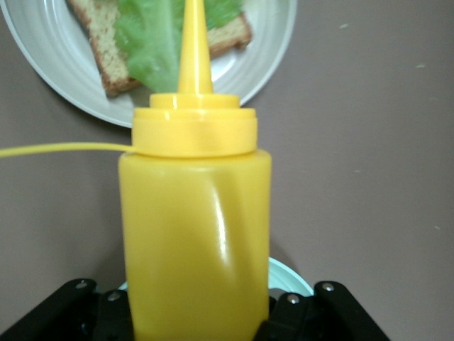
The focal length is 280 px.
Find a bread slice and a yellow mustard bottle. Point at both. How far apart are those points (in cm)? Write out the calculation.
Bread slice: at (96, 14), depth ≈ 18.4 cm
Yellow mustard bottle: at (196, 174), depth ≈ 7.5 cm
Difference in the image plane ≈ 13.4 cm
Depth difference = 18.4 − 7.5 = 10.9 cm
Distance = √(difference in the image plane² + depth difference²) = √(13.4² + 10.9²) = 17.3 cm
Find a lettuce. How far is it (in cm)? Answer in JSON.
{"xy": [149, 25], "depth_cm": 17.4}
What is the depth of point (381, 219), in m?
0.26
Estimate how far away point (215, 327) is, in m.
0.09
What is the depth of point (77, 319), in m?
0.10
